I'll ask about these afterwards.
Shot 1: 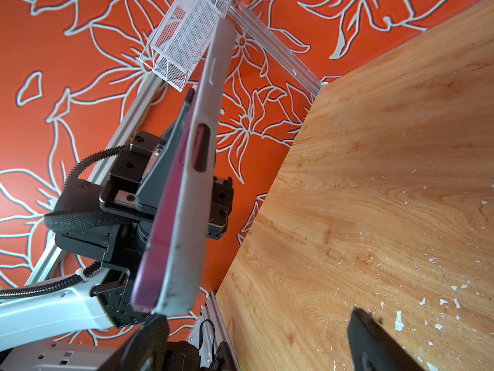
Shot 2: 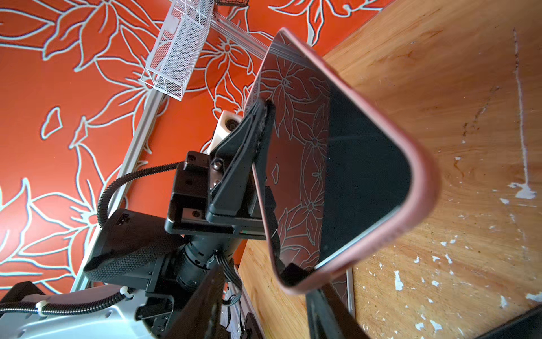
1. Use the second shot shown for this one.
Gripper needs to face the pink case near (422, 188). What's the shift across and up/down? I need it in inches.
Translate 1.4 inches to the right and 2.5 inches up.
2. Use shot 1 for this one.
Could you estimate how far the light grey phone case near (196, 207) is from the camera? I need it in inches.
The light grey phone case near (196, 207) sits about 2.9 inches away.
